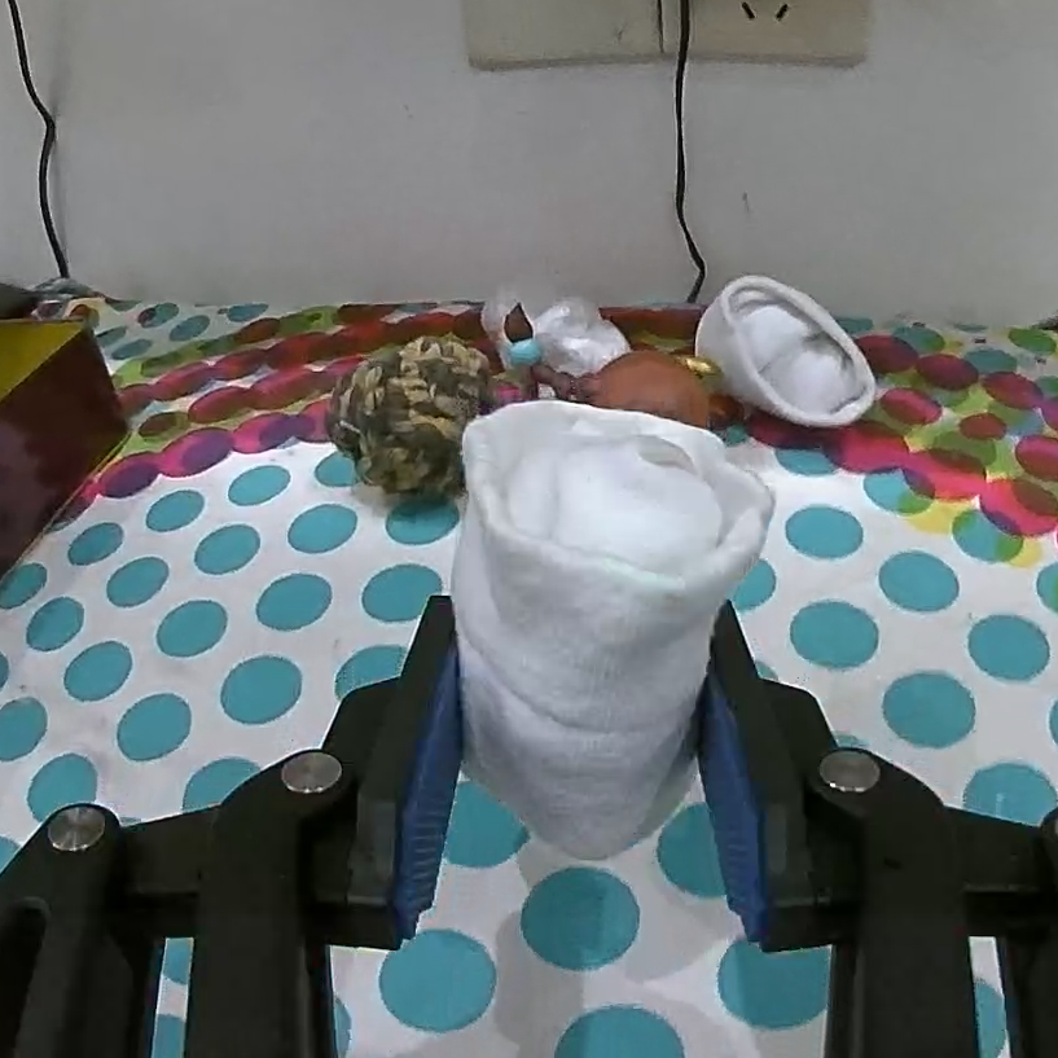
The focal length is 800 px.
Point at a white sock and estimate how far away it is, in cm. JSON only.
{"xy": [606, 534], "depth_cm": 9.1}
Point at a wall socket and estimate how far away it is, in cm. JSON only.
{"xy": [778, 8], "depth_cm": 27.9}
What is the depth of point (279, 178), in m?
0.373
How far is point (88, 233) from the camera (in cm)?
41.8
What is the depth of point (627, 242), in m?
0.357
